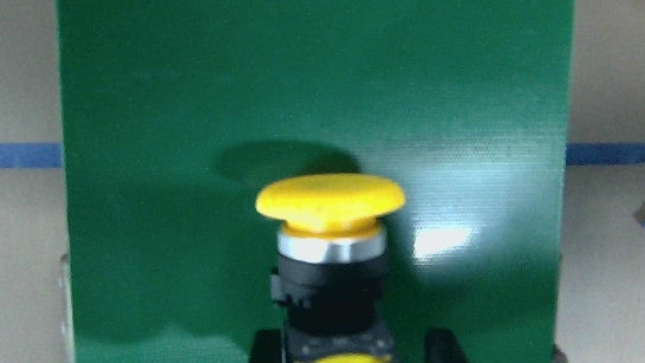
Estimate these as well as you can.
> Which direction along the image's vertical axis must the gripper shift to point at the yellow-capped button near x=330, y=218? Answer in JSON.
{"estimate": "up"}
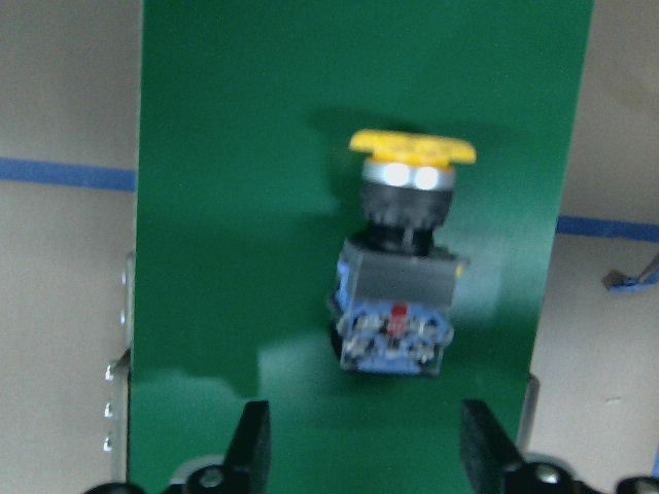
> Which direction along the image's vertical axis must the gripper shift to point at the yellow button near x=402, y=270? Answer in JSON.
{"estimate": "up"}
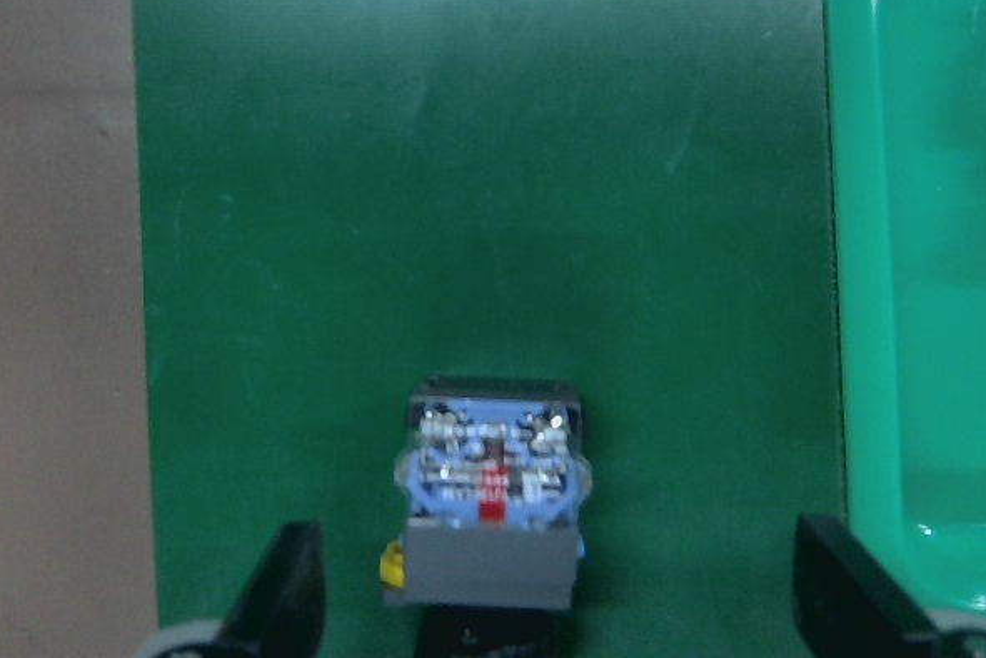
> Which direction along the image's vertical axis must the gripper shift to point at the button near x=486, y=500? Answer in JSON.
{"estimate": "up"}
